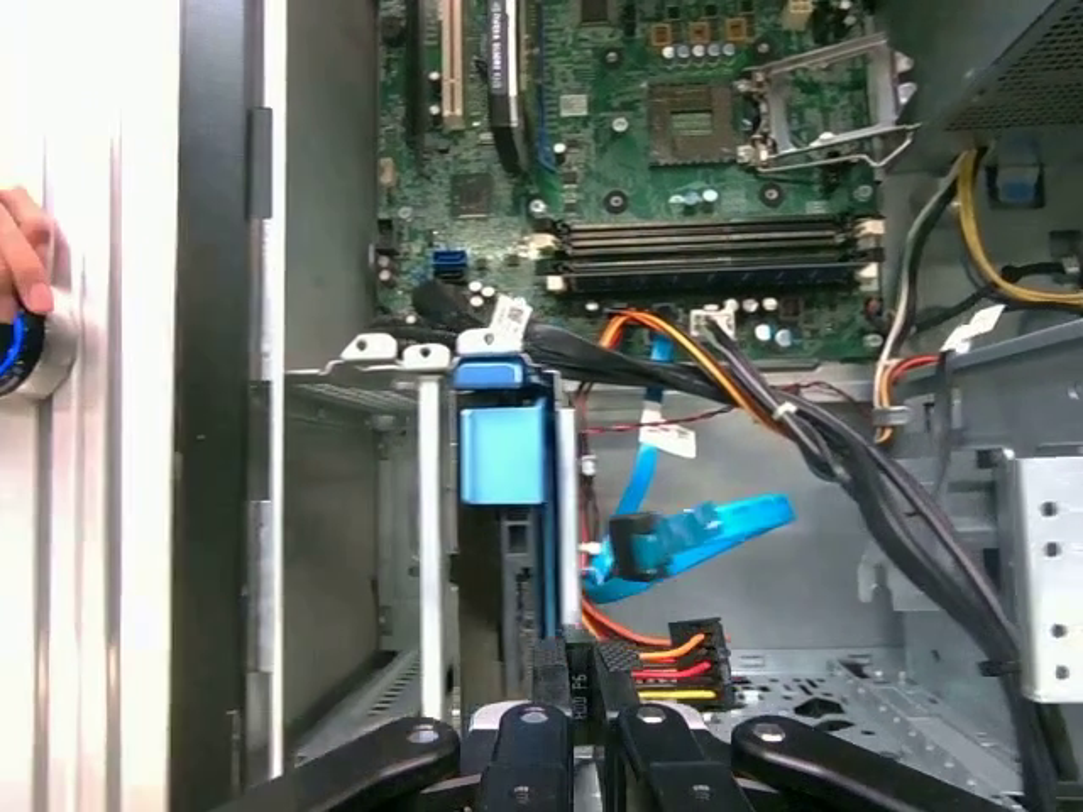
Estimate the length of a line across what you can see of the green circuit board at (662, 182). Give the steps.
Actual size ~ 23.9 cm
Edges: (379, 182), (872, 182)
Apparent size = 872 - 379 = 493 px
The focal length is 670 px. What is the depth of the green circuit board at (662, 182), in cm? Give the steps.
Depth = focal length * actual size / apparent size = 670 * 23.9 / 493 = 32.5 cm
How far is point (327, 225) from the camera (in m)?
0.26
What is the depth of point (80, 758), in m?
0.35
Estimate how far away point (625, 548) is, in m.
0.21
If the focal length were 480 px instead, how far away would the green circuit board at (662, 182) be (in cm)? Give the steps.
Depth = focal length * actual size / apparent size = 480 * 23.9 / 493 = 23.3 cm
